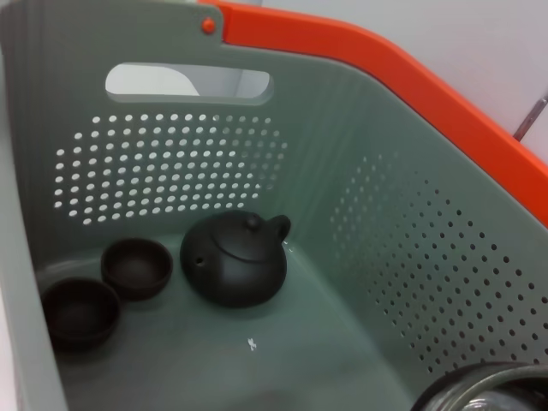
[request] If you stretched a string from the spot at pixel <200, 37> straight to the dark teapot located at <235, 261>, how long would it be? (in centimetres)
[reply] 14.8 centimetres
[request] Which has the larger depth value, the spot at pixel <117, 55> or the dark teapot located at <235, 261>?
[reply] The dark teapot located at <235, 261>
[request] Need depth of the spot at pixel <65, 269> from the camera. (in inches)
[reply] 14.0 inches
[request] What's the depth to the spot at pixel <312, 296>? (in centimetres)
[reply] 41.7 centimetres
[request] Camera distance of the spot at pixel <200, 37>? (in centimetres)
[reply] 30.6 centimetres
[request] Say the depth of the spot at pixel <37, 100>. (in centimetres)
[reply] 27.5 centimetres
